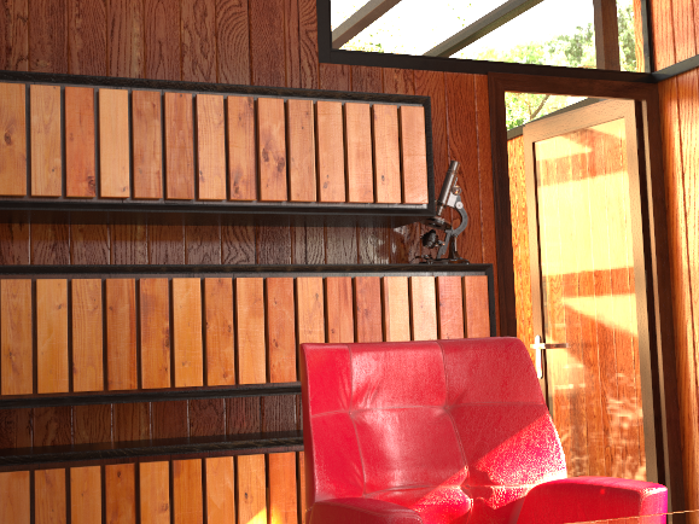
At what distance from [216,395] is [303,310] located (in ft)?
1.18

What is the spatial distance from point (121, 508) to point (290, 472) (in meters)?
0.50

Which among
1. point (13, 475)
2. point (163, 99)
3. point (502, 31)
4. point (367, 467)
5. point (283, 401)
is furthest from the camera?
point (502, 31)

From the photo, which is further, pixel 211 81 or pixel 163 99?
pixel 211 81

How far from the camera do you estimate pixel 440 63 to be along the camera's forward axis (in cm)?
382

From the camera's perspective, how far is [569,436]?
14.7 ft

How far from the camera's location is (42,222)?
321cm

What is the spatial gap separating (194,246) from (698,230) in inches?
73.0

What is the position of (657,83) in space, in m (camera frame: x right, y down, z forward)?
(1.19, -0.69, 4.16)

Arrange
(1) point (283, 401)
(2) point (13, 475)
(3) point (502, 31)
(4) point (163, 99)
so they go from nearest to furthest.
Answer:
1. (2) point (13, 475)
2. (4) point (163, 99)
3. (1) point (283, 401)
4. (3) point (502, 31)

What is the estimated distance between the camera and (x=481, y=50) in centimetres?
391

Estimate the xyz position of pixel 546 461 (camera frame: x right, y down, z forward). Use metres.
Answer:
(0.43, 0.44, 2.37)

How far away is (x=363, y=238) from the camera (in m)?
3.64

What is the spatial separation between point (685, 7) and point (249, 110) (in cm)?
182

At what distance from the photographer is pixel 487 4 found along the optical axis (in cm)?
393

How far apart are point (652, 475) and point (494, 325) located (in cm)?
112

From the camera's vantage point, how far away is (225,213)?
10.3 ft

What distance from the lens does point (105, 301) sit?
3.00 m

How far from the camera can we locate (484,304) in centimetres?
342

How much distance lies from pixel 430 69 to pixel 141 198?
4.11 feet

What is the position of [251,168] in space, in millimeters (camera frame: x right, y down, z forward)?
(-290, -278, 3174)

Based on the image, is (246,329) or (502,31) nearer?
(246,329)

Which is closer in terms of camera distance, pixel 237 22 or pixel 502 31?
pixel 237 22
